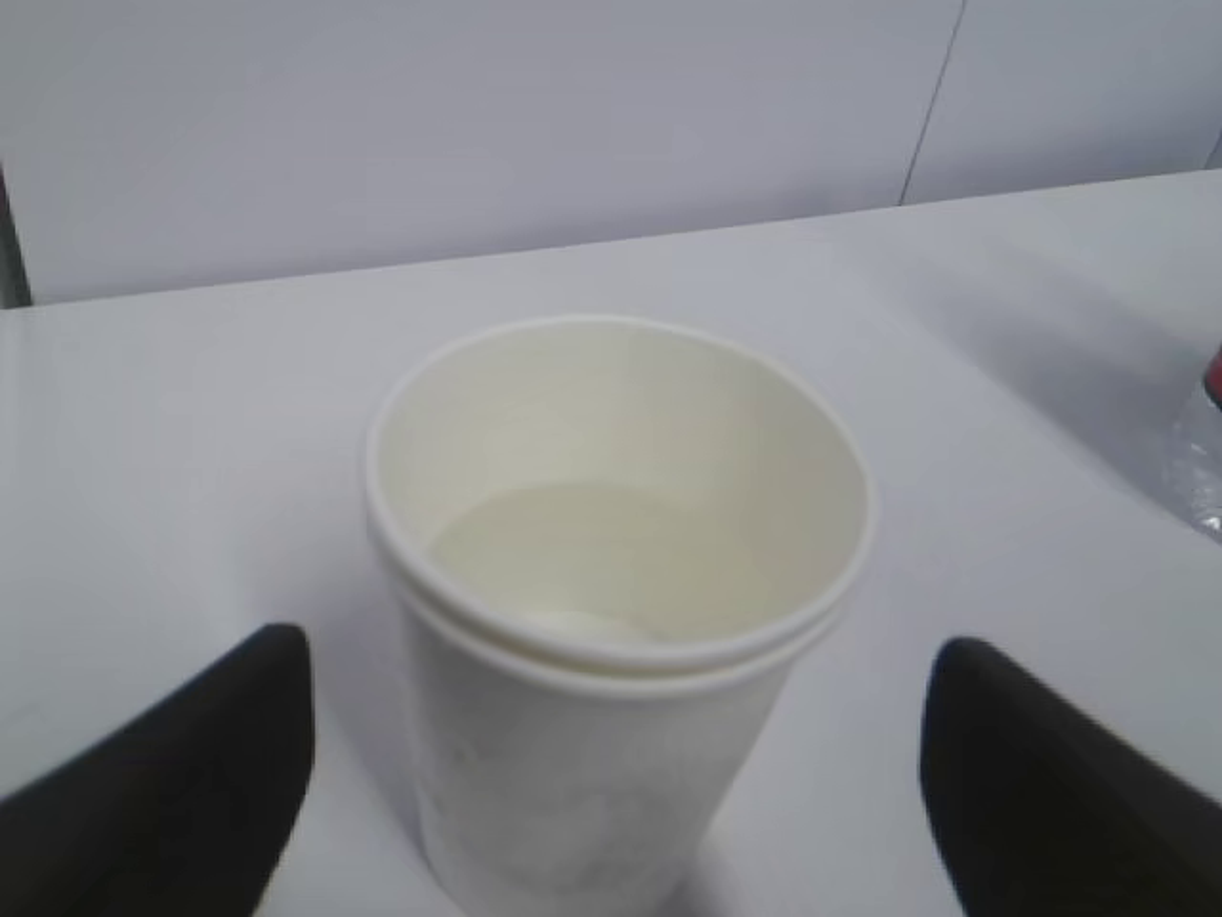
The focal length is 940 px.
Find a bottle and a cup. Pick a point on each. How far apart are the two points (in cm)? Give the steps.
Bottle: pixel (1194, 459), depth ≈ 28.9 cm
Cup: pixel (621, 514), depth ≈ 17.5 cm
Difference in the image plane ≈ 17.6 cm
Depth difference = 28.9 - 17.5 = 11.4 cm
Total distance = sqrt(difference in the image plane^2 + depth difference^2) = sqrt(17.6^2 + 11.4^2) = 21.0 cm
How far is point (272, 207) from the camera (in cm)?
32.1
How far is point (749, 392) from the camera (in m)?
0.157
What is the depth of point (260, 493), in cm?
23.4
